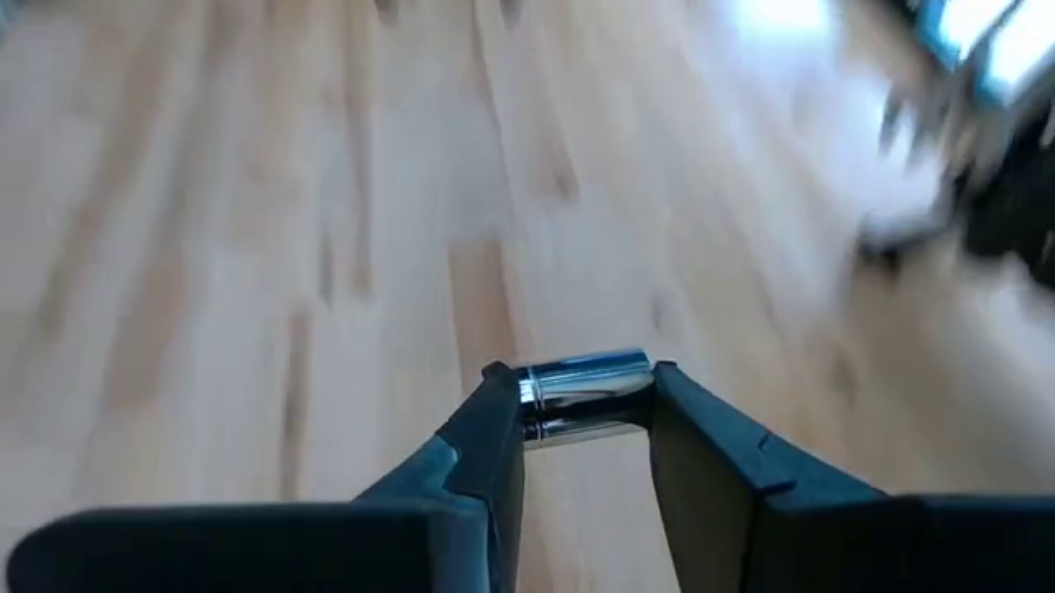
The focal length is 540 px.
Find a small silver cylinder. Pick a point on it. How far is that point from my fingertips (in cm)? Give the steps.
Where the fingertips would meet: at (588, 390), depth ~ 10.9 cm
Small silver cylinder: at (581, 406), depth ~ 9.9 cm
Ahead = object depth - fingertip depth = 9.9 - 10.9 = -1.0 cm
Right of the fingertips ~ -0.2 cm
Down from the fingertips ~ 0.1 cm
Straight-line distance = sqrt(ahead**2 + right**2 + down**2) = sqrt((-1.0)**2 + (-0.2)**2 + 0.1**2) = 1.0 cm
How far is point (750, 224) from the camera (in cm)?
33.6
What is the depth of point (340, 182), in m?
0.338
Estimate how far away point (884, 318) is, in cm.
30.5
